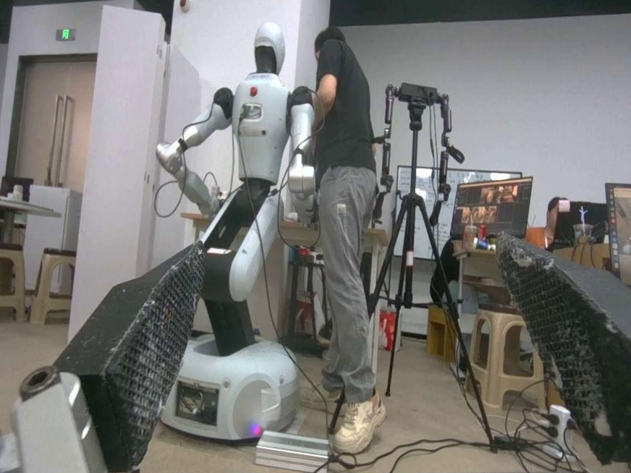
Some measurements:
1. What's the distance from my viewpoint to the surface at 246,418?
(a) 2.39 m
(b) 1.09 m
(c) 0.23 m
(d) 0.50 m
(b) 1.09 m
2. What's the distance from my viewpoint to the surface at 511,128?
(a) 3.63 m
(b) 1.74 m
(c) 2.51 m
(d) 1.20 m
(a) 3.63 m
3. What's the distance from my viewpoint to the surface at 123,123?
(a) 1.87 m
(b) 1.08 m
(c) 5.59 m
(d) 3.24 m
(a) 1.87 m
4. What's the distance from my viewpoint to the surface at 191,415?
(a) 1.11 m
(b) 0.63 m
(a) 1.11 m
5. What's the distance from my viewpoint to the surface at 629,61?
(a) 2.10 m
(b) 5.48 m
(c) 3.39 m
(c) 3.39 m
